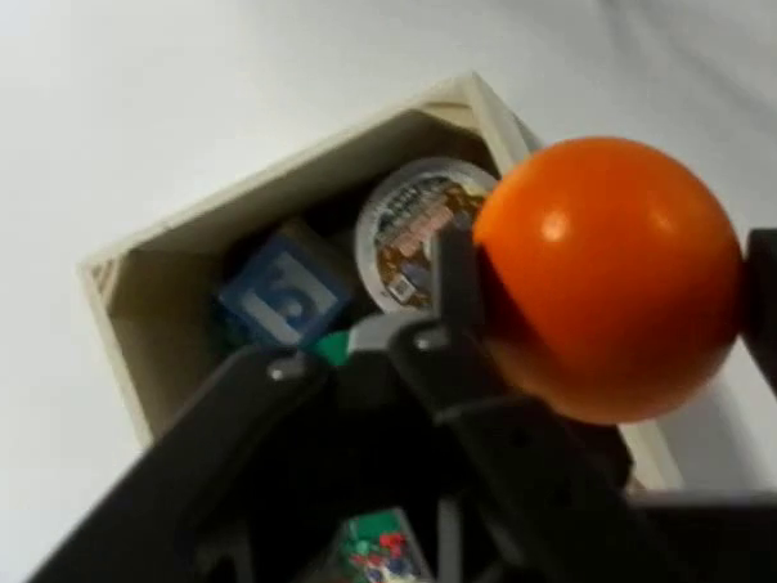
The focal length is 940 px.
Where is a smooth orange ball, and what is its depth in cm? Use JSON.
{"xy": [609, 279], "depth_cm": 14.8}
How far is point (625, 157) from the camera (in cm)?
16.0
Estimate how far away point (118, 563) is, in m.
0.086
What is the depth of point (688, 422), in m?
0.291
